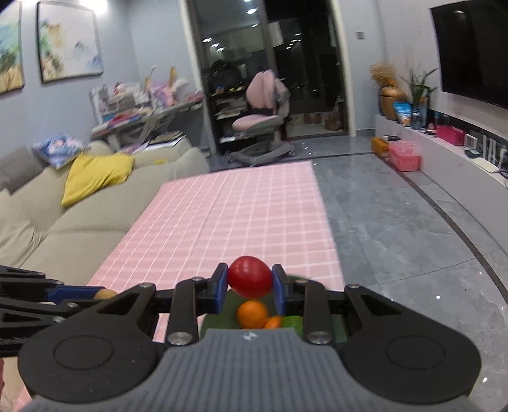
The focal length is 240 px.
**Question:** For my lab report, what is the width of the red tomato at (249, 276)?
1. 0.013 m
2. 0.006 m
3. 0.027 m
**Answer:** 3

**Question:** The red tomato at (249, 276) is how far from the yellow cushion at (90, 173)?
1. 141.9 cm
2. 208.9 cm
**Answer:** 1

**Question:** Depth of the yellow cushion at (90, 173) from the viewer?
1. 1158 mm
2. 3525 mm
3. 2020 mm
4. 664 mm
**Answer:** 1

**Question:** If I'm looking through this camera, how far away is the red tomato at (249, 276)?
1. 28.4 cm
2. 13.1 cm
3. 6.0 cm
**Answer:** 2

